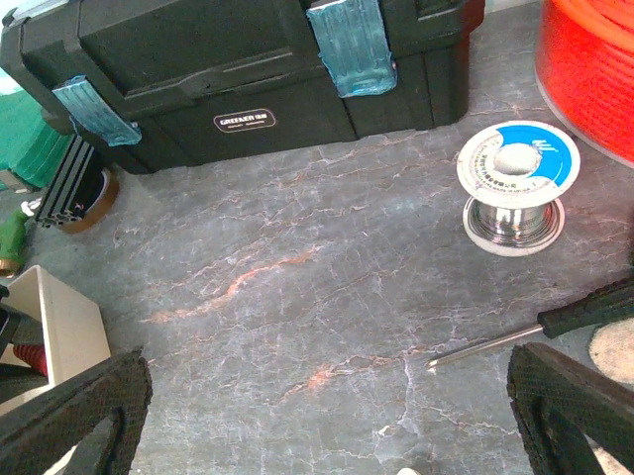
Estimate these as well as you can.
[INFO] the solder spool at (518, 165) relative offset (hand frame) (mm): 115 right, 9 up, 148 forward
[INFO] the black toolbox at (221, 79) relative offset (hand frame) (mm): 79 left, 46 up, 252 forward
